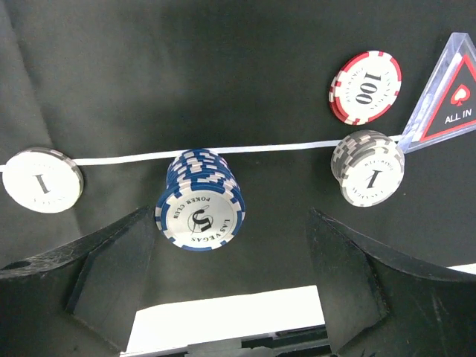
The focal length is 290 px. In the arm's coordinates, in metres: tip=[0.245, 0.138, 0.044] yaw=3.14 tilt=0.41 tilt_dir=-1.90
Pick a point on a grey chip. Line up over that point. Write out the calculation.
Grey chip: at (42, 181)
Spot straight below the gripper: (230, 214)
Error right in the image ≈ -0.102 m
Error up in the image ≈ 0.008 m
Image right, in the arm's axes = (cos(yaw), sin(yaw)) = (cos(3.14), sin(3.14)) = (-1.000, 0.002)
Image up, in the arm's axes = (-sin(yaw), cos(yaw)) = (-0.002, -1.000)
Move = error right * image right + error up * image up = -0.102 * (-1.000, 0.002) + 0.008 * (-0.002, -1.000) = (0.102, -0.008) m
Target = tip + move = (0.245, 0.138) + (0.102, -0.008) = (0.347, 0.130) m
Length of the move = sqrt(0.102^2 + (-0.008)^2) = 0.102 m
Lined up before moving (within 0.02 m)? 0.102 >= 0.02, so no
